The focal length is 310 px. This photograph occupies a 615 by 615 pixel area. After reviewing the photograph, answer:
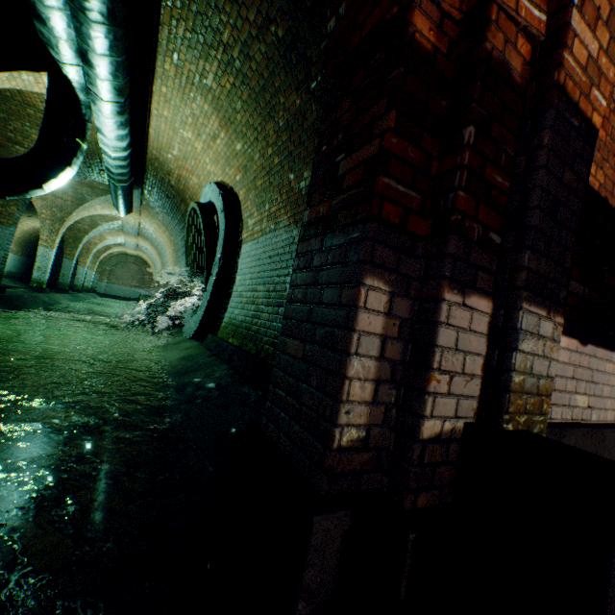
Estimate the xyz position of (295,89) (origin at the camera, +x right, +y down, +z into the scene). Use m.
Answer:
(-0.14, -2.45, 3.46)

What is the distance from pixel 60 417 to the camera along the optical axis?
2715mm

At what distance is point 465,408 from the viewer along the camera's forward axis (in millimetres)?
1335

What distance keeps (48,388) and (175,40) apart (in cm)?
486

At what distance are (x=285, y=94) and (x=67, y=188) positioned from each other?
1219 cm

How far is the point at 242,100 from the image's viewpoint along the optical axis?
14.5 ft

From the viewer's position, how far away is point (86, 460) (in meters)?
2.13

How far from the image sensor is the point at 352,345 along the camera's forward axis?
3.99ft

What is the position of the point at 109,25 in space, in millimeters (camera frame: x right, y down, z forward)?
(-2102, -2988, 3258)

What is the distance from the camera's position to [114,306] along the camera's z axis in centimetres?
2211

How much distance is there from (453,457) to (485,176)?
4.00 feet

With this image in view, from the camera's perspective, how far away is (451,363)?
4.18ft

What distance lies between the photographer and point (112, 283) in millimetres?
30609

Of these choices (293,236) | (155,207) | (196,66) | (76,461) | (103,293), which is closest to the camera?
(76,461)

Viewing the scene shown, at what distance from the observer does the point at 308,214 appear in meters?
1.75

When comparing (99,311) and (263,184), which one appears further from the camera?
(99,311)

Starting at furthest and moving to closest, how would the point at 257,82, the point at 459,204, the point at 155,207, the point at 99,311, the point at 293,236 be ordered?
the point at 99,311 → the point at 155,207 → the point at 257,82 → the point at 293,236 → the point at 459,204

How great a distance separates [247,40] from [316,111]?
1.45 metres

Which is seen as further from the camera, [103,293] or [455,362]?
[103,293]

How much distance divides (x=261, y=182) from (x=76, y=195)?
37.2 ft

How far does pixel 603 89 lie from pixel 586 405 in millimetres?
1989

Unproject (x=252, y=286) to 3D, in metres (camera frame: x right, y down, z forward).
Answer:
(-0.81, -0.30, 4.49)

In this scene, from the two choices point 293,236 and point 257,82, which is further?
point 257,82
